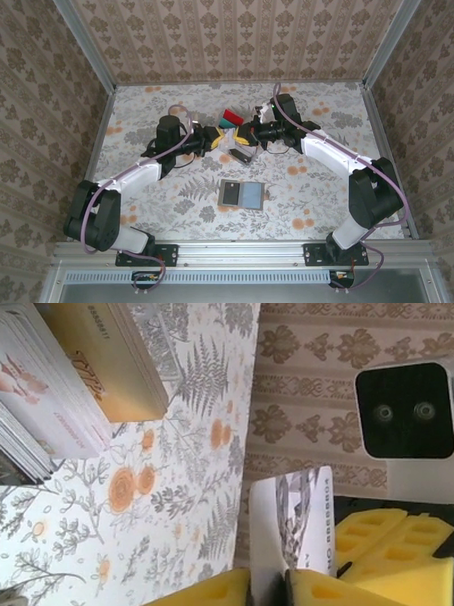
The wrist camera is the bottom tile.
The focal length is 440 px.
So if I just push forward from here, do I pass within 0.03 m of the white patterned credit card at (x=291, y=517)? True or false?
True
